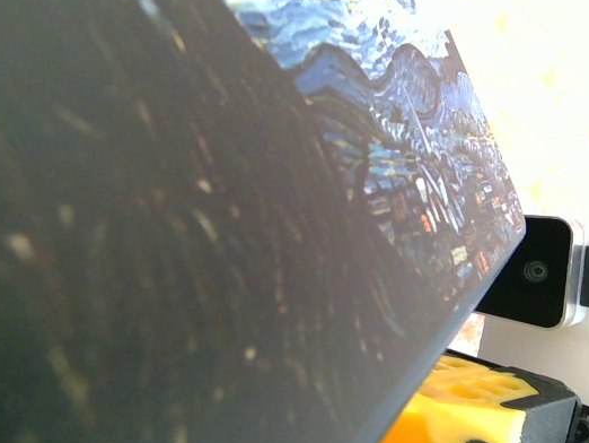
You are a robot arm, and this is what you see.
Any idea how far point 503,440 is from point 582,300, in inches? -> 3.2
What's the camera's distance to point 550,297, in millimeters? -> 164
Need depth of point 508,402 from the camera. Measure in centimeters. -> 11.4
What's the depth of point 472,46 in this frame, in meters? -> 0.605
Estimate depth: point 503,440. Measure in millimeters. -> 106
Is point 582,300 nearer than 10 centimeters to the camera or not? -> no
